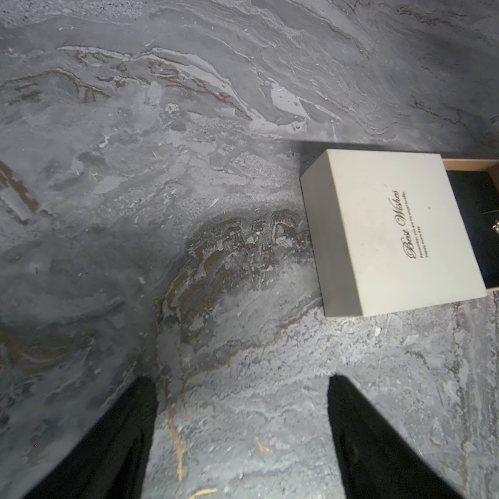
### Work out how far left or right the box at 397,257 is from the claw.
3.5 in right

